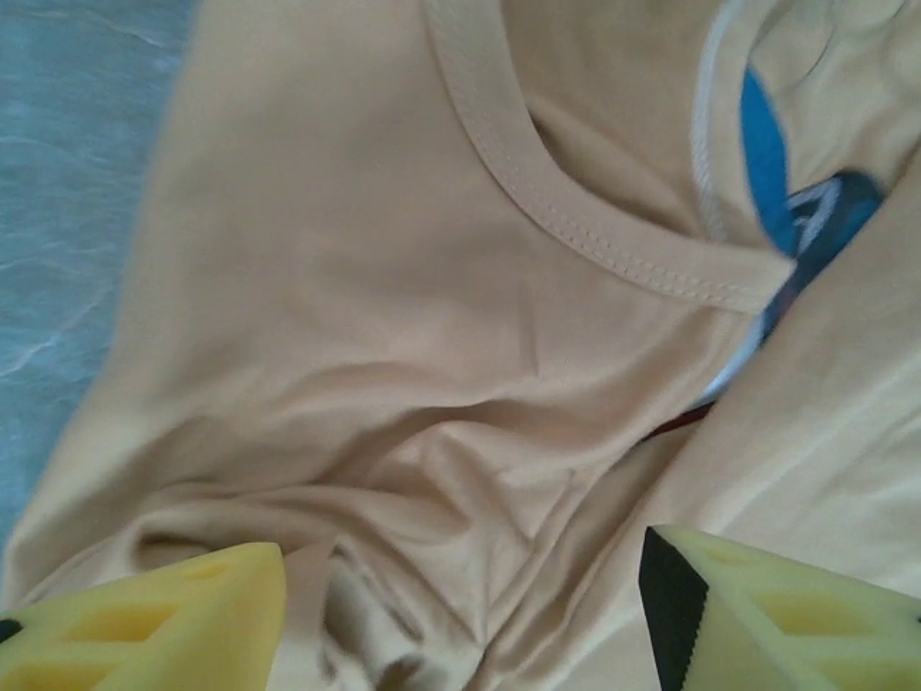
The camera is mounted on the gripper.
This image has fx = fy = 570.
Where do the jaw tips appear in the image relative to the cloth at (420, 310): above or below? below
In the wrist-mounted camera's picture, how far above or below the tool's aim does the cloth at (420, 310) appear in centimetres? up: 2.0 cm
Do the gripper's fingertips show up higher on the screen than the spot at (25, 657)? yes
